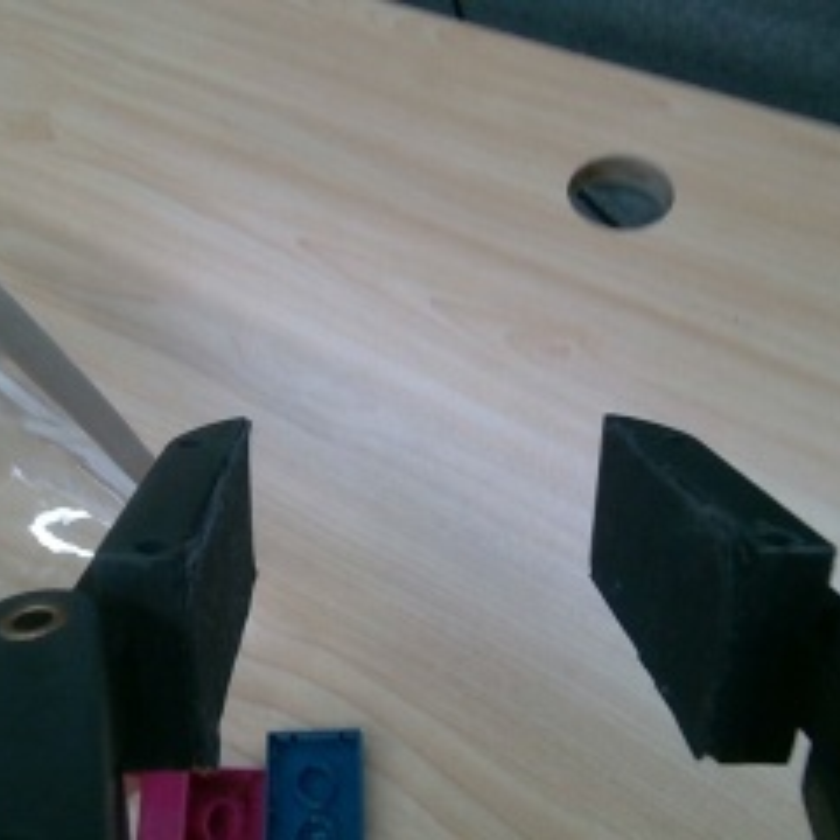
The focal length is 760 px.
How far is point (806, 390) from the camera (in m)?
0.31
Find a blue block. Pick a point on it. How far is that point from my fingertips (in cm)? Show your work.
Where the fingertips would meet: pixel (419, 464), depth ≈ 11.2 cm
Blue block: pixel (316, 789), depth ≈ 24.6 cm
Ahead = object depth - fingertip depth = 24.6 - 11.2 = 13.4 cm
Right of the fingertips ≈ -2.3 cm
Down from the fingertips ≈ 11.3 cm
Distance = √(ahead² + right² + down²) = √(13.4² + (-2.3)² + 11.3²) = 17.7 cm
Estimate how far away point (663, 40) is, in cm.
136.6
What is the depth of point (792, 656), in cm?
7.1
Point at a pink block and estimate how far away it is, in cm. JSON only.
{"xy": [222, 806], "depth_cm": 24.0}
